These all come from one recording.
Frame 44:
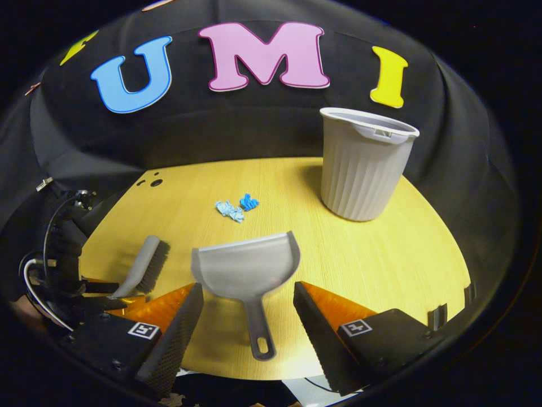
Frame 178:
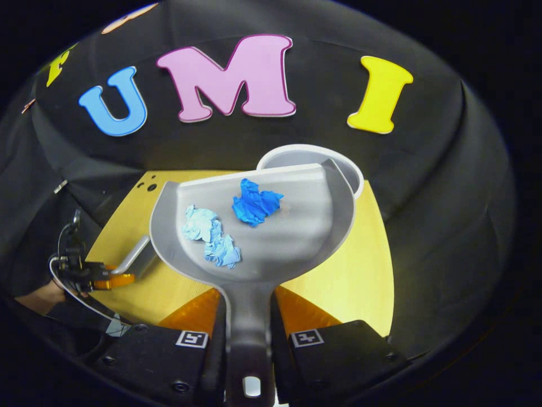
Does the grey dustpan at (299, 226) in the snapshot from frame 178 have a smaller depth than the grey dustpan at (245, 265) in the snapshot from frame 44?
yes
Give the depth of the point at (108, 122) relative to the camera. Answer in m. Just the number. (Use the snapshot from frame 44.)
0.409
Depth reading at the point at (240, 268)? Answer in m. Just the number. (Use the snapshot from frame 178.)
0.158
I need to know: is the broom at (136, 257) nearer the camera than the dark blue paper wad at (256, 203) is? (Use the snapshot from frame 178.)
no
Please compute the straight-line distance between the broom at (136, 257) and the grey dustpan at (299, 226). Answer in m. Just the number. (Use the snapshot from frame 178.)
0.355
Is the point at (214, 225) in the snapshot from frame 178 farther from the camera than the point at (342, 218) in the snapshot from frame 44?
no
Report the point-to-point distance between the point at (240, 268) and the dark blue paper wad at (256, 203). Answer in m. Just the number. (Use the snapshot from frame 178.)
0.075
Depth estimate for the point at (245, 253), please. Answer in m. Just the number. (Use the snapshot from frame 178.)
0.167
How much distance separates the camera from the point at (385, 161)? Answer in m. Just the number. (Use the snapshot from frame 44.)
0.265
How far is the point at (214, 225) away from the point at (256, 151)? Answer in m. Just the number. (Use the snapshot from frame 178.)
0.477
